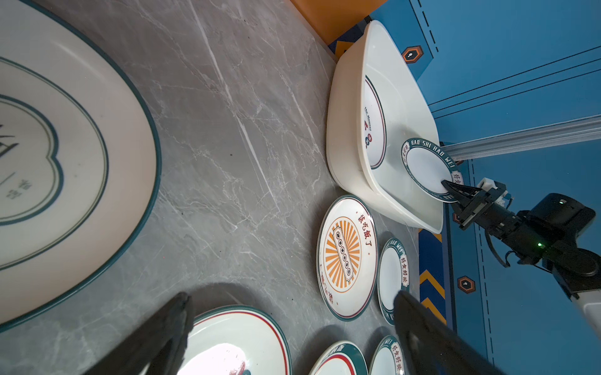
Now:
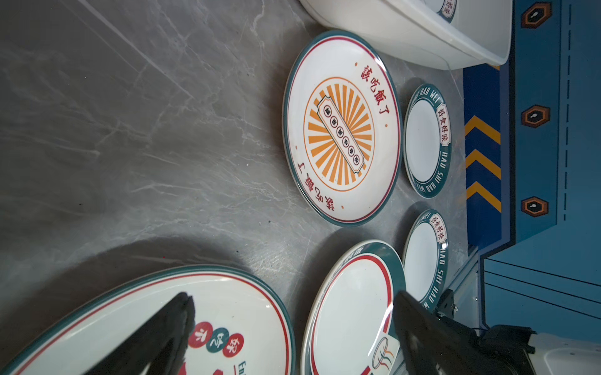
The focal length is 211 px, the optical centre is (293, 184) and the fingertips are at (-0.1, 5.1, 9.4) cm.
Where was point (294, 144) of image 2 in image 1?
[320, 251]
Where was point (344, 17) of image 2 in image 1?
[353, 188]
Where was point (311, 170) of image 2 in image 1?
[324, 271]
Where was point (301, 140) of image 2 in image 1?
[322, 249]
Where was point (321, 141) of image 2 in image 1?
[332, 253]
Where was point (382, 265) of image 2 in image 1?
[353, 372]
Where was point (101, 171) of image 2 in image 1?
[234, 236]
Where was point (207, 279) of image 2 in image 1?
[260, 323]
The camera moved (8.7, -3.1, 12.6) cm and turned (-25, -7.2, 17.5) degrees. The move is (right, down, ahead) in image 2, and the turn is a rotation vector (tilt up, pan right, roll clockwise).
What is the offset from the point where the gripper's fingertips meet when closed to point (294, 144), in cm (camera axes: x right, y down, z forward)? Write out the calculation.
In image 1: (320, 251)
Lens distortion: small
Corrected for the turn = (320, 251) rotated by (25, 7.2, -17.5) degrees = (351, 143)
Disparity in x = 351 − 294 = 57 px
Pixels from centre = 351 − 293 = 58 px
Depth = (focal length × move right − pixels from centre × move ahead) ÷ disparity = (211 × 8.7 − 58 × 12.6) ÷ 57 = (1835.7 − 730.8) ÷ 57 = 1104.9 ÷ 57 = 19.4 cm
Right of the camera ≈ 0.1 cm
Down from the camera ≈ -3.4 cm
From the fingertips = (right, down, depth) − fingertips = (0.1, -3.4, 19.4) − (-0.1, 5.1, 9.4) = (0.2, -8.5, 10.0) cm
Between the fingers? no
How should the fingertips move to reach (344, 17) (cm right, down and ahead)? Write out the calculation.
In image 1: (353, 188)
Lens distortion: small, but non-square pixels can throw off triangulation
Estimated depth ≈ 20.4 cm
Right of the camera ≈ 5.0 cm
Down from the camera ≈ -15.1 cm
From the fingertips = (right, down, depth) − fingertips = (5.0, -15.1, 20.4) − (-0.1, 5.1, 9.4) = (5.1, -20.2, 11.0) cm
Between the fingers? no
